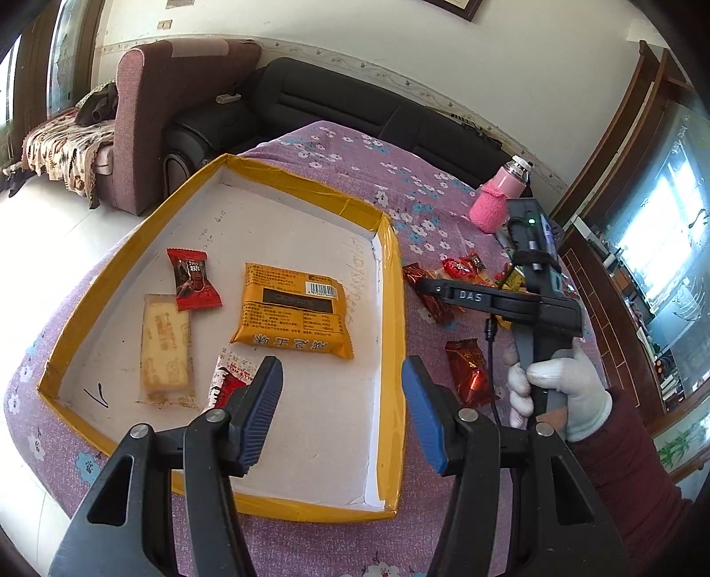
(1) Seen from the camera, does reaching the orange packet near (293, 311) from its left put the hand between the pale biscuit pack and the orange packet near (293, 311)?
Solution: Yes.
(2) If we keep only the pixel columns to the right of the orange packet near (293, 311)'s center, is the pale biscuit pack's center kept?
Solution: No.
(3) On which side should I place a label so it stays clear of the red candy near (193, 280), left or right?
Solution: Right.
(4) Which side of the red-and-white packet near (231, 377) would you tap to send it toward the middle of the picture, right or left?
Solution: Left.
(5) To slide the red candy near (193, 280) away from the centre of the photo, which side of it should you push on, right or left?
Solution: Right.
